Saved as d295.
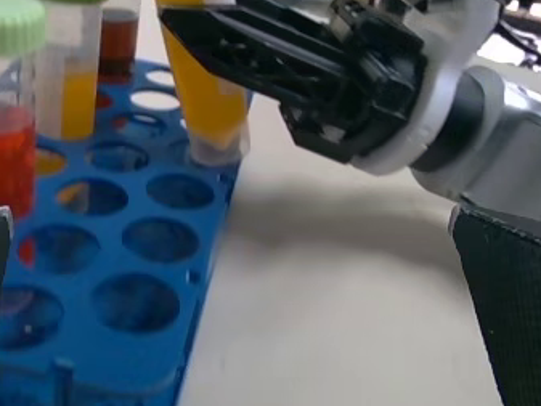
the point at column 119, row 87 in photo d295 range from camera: 13.0 inches
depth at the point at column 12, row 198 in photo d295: 8.2 inches
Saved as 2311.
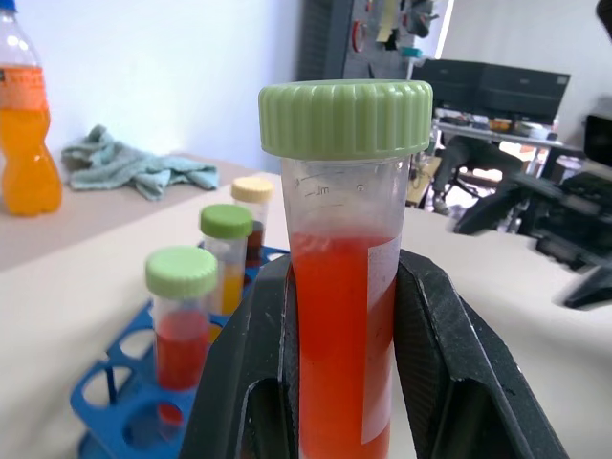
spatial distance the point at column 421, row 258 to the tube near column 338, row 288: 0.8 inches
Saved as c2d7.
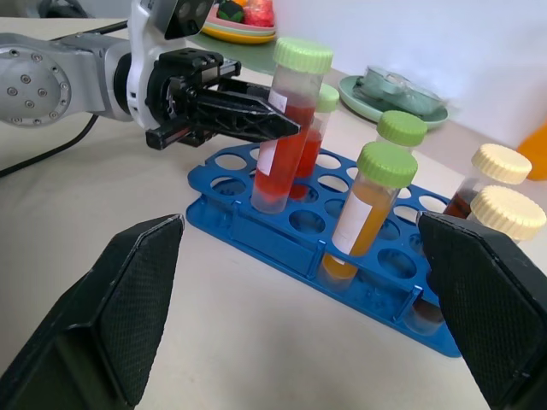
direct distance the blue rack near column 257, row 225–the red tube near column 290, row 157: 2.4 inches
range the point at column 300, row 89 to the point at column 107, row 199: 7.8 inches
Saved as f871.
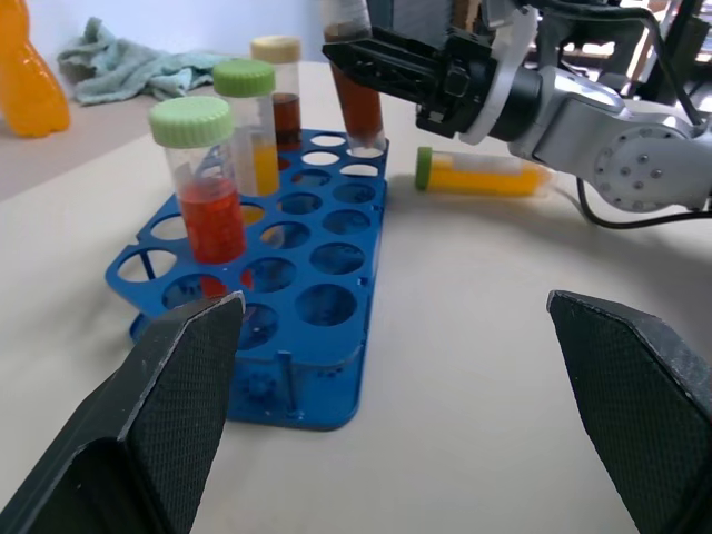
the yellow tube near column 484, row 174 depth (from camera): 14.2 inches
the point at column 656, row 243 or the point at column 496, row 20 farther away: the point at column 656, row 243
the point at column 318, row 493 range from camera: 6.7 inches
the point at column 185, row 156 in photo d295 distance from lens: 10.9 inches
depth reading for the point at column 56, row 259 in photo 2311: 15.0 inches
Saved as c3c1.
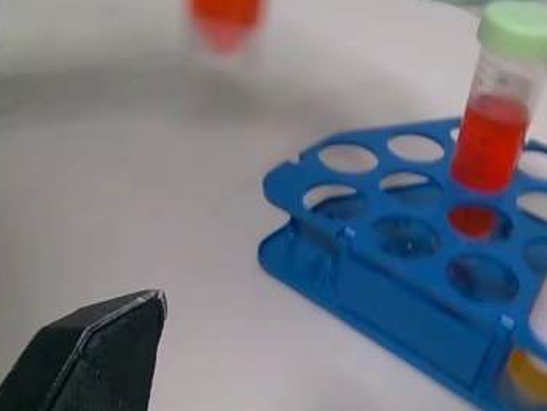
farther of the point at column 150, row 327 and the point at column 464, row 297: the point at column 464, row 297
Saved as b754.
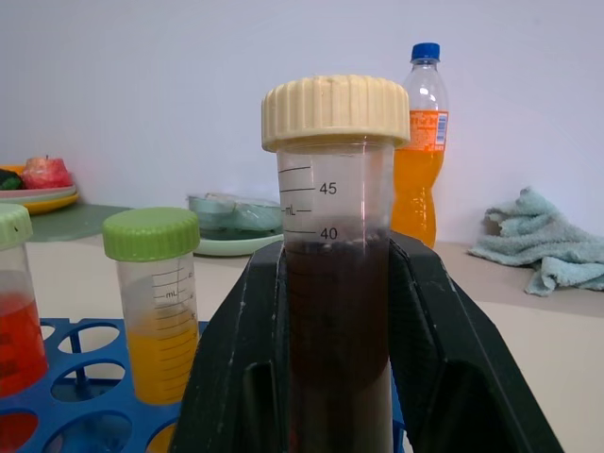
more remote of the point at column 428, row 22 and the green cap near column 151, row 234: the point at column 428, row 22
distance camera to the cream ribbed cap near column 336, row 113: 2.9 inches
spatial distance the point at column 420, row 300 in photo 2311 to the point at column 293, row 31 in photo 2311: 46.1 inches
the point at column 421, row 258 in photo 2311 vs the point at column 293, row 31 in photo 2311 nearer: the point at column 421, row 258 in photo 2311
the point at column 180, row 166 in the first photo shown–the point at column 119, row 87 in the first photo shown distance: 3.4 inches
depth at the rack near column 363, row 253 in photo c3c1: 9.6 inches
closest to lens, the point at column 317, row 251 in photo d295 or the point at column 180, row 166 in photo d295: the point at column 180, row 166 in photo d295
